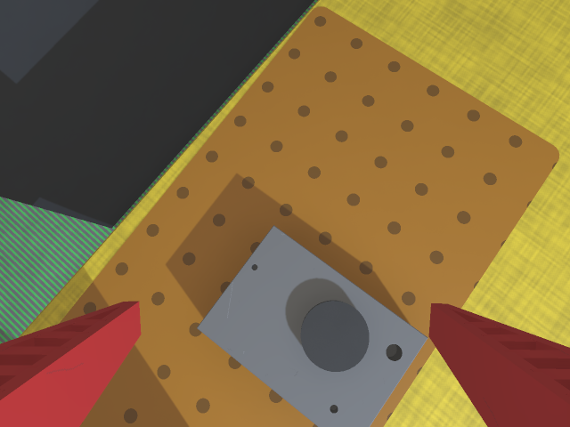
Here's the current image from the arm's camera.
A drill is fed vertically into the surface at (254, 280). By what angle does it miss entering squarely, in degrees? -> 0
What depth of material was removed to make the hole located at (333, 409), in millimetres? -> 7
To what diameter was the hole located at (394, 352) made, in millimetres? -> 11
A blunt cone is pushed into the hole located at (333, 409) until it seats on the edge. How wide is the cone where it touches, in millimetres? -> 5
